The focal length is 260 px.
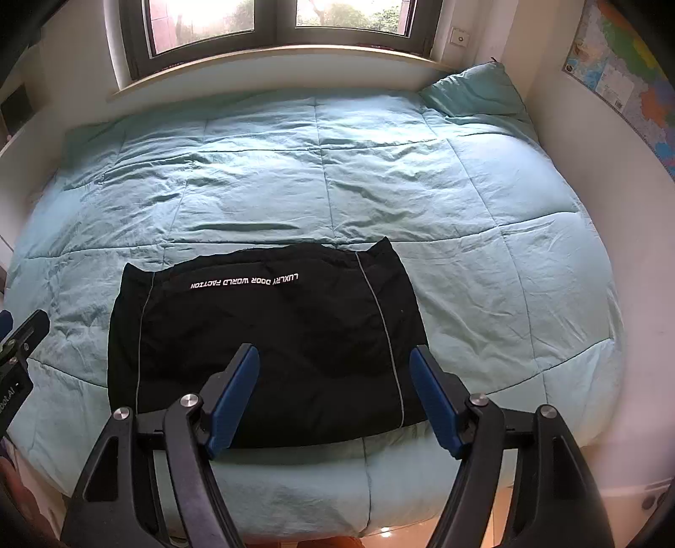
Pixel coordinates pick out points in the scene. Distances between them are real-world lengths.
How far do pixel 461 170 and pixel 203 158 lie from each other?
0.72 metres

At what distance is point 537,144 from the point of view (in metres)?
0.57

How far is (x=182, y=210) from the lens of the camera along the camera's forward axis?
52.9cm

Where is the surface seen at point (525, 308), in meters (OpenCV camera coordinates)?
(0.395, 0.059, 0.447)

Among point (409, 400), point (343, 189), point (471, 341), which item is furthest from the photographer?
point (343, 189)

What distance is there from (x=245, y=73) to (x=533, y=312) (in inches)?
43.63

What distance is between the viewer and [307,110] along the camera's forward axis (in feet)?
2.32

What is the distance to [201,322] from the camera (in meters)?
0.34

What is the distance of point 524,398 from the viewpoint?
374 millimetres

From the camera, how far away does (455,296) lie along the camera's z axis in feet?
1.59

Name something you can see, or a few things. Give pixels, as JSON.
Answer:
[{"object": "map", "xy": [625, 84]}]

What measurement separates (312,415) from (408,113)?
917mm

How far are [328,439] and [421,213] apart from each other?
51.0cm

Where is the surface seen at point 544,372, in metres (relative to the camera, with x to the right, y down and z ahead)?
(0.419, 0.188, 0.385)

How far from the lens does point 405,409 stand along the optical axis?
33.7cm

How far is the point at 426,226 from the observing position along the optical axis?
0.56 m

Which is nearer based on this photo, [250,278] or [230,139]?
[250,278]

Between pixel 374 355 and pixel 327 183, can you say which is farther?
pixel 327 183
